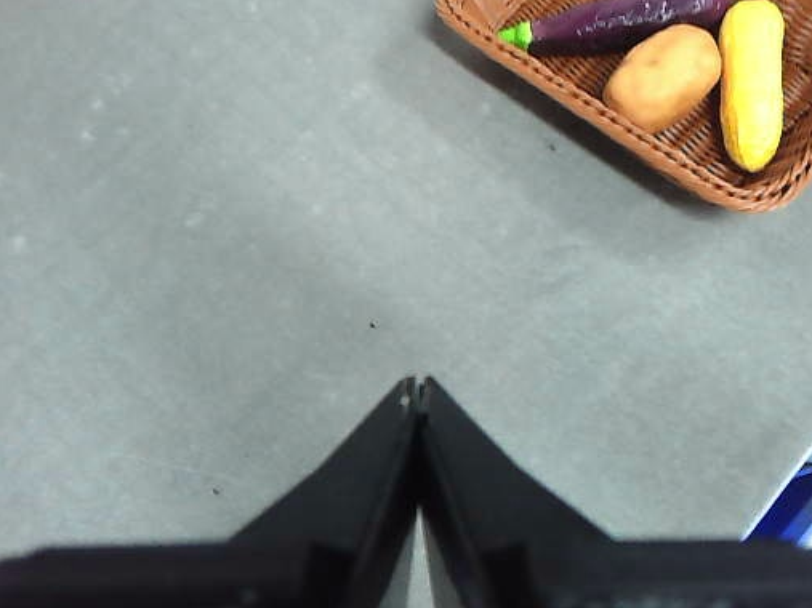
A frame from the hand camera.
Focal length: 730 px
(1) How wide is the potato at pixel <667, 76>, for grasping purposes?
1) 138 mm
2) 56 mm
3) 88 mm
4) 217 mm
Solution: 2
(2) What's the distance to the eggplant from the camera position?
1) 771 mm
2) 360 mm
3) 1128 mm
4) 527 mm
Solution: 4
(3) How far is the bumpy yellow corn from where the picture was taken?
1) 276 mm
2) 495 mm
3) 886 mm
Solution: 2
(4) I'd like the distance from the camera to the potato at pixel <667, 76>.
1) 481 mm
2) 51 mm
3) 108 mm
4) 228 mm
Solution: 1
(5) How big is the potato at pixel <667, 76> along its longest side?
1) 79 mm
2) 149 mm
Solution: 1
